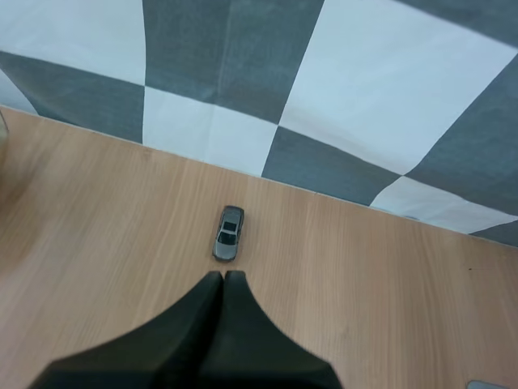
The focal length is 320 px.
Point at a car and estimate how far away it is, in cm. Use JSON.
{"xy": [232, 215], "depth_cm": 35.8}
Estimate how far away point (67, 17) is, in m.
0.302
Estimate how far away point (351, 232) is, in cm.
41.0
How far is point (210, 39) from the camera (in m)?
0.299
